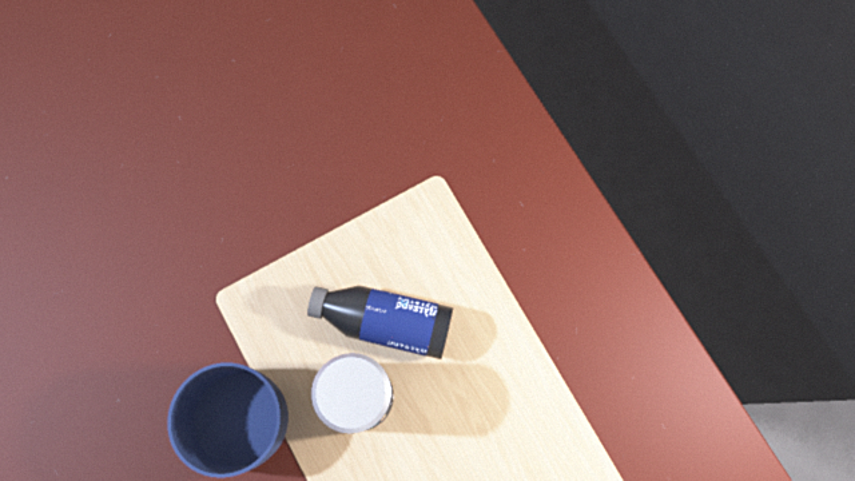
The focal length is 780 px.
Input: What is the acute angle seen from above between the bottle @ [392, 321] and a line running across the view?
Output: 13°
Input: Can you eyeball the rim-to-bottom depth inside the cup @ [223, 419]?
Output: 7cm
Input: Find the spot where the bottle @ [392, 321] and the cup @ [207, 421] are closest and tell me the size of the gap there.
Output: 7cm
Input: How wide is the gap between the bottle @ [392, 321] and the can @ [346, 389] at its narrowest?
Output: 2cm
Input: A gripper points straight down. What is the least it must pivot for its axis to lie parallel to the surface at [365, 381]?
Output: 90°
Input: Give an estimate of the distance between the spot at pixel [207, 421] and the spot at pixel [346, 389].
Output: 19cm
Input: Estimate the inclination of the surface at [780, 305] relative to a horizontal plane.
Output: 90°
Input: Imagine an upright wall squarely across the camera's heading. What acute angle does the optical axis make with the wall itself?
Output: 13°
